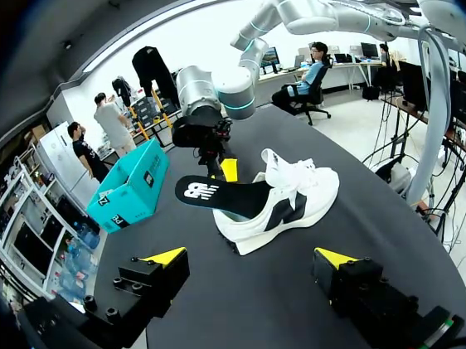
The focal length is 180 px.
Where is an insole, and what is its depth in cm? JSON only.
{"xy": [242, 199], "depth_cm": 30.0}
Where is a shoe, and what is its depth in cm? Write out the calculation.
Position in the image: (303, 192)
Endpoints: (237, 250), (311, 161)
Size in pixels = √((311 - 237)² + (250 - 161)²) = 116 px
True size ≈ 24.3 cm
Distance = focal length · true size / size in pixels = 180 · 24.3 / 116 = 37.7 cm
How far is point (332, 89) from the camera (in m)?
3.292
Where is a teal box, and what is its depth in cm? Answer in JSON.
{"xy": [135, 178], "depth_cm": 50.7}
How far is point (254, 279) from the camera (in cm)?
30.1
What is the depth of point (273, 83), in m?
2.945
